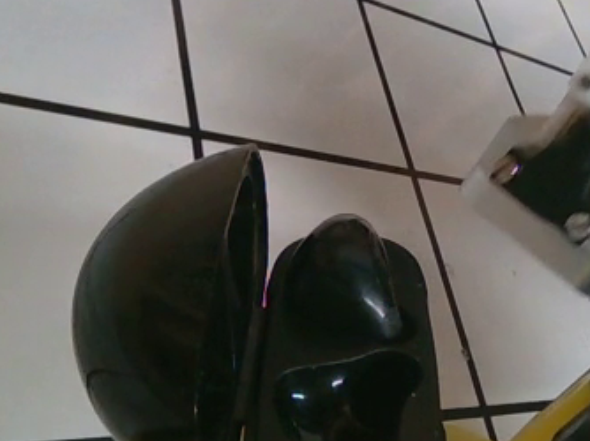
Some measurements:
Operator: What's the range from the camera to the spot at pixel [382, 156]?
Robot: 286 mm
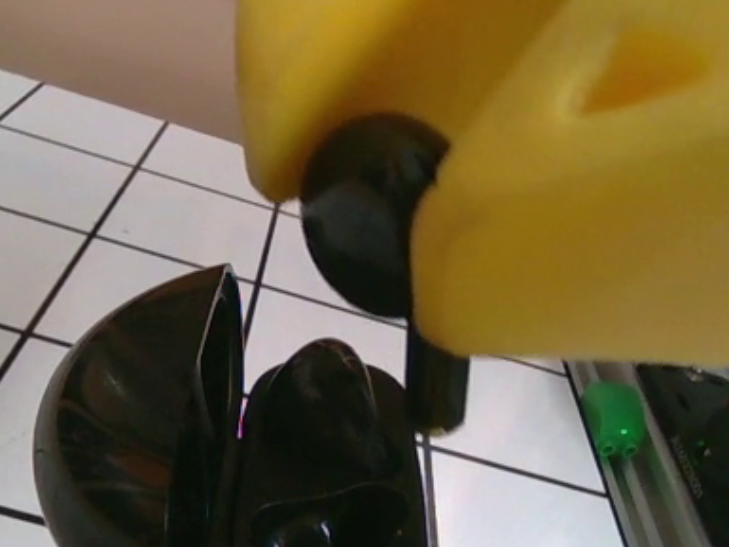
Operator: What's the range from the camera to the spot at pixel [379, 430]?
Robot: 81 mm
